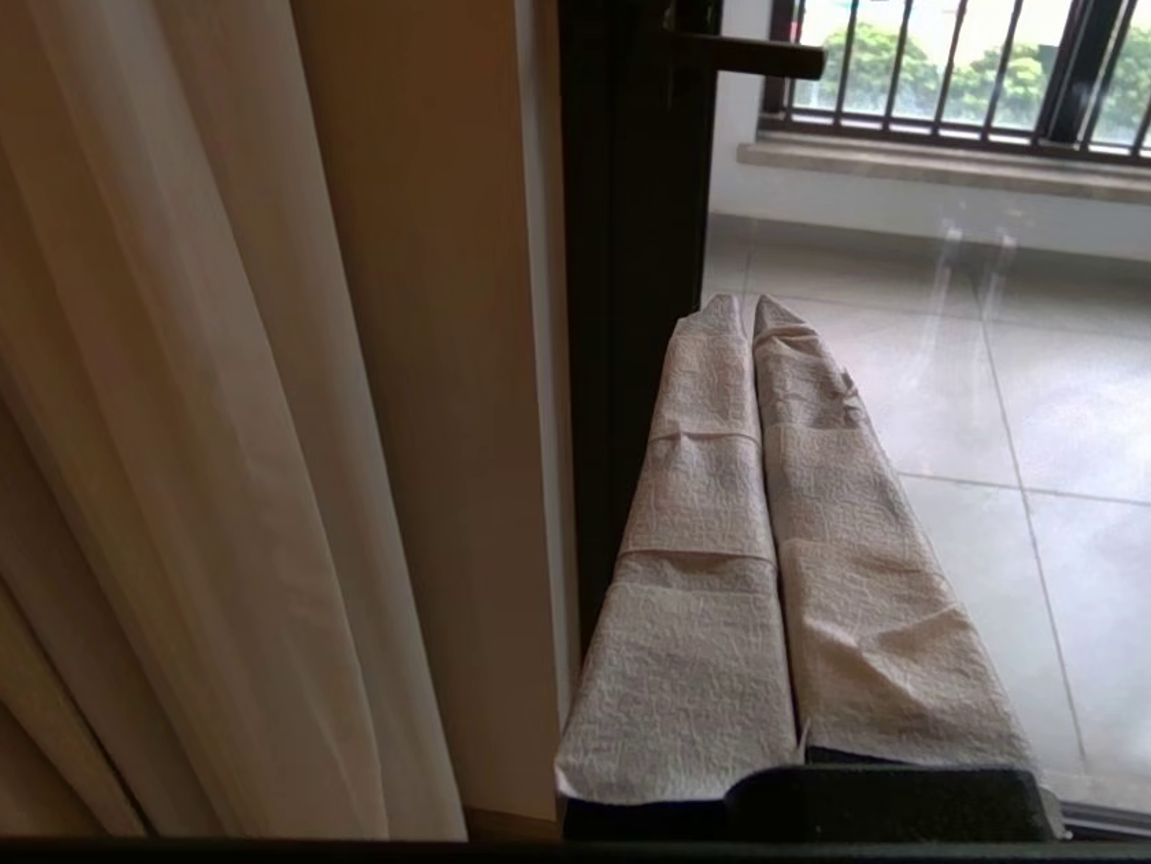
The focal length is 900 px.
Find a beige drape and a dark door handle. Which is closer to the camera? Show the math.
Beige drape: pixel (106, 628), depth ≈ 69.3 cm
Dark door handle: pixel (776, 56), depth ≈ 51.9 cm
Compare the depths: 51.9 < 69.3
Closer: dark door handle
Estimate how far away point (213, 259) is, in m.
0.491
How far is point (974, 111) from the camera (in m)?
2.030
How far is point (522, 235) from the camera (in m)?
0.576
